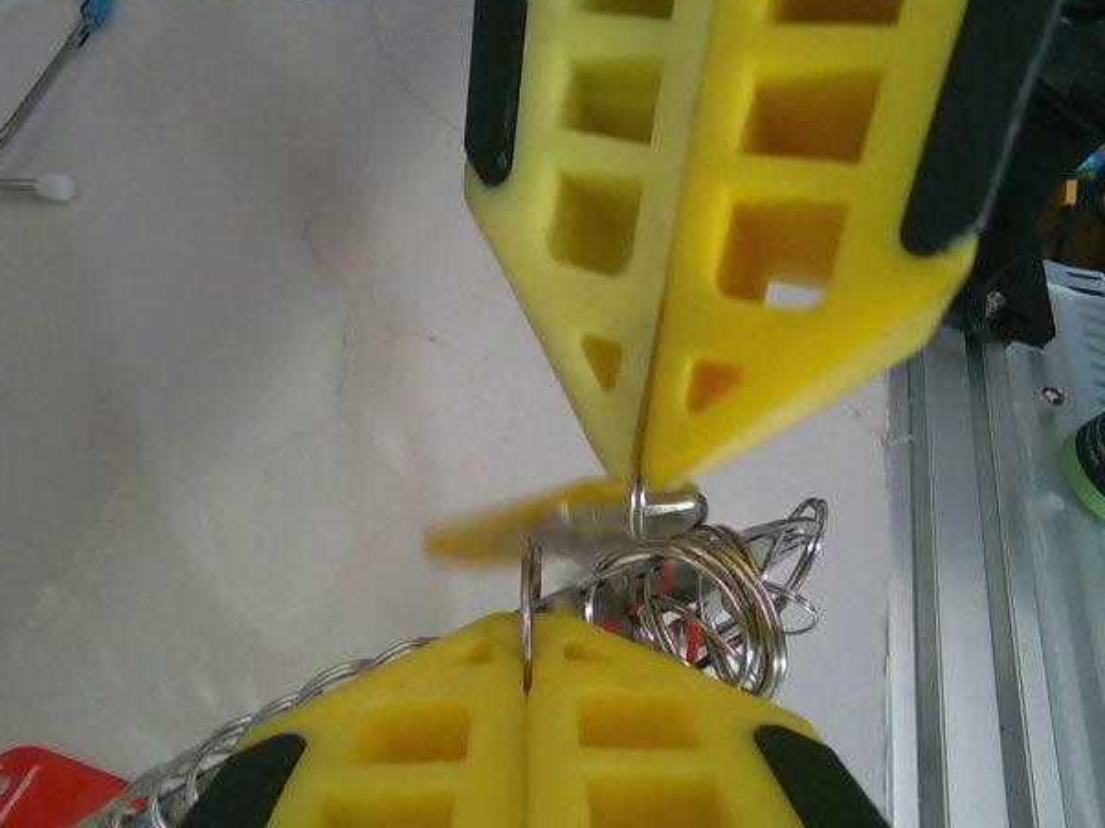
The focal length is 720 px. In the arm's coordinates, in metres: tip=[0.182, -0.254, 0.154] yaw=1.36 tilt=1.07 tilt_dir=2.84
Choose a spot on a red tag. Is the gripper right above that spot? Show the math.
Red tag: at (30, 786)
Going straight down, the gripper lands at: (459, 783)
Error right in the image: about -0.113 m
Error up in the image: about -0.002 m
Image right, in the arm's axes = (cos(yaw), sin(yaw)) = (cos(1.36), sin(1.36)) = (0.209, 0.978)
Image up, in the arm's axes = (-sin(yaw), cos(yaw)) = (-0.978, 0.209)
Move = error right * image right + error up * image up = -0.113 * (0.209, 0.978) + (-0.002) * (-0.978, 0.209) = (-0.022, -0.111) m
Goal = tip + move = (0.182, -0.254) + (-0.022, -0.111) = (0.160, -0.365) m
Distance to move = sqrt((-0.022)^2 + (-0.111)^2) = 0.113 m
Lined up (within 0.02 m)? 0.113 >= 0.02, so no
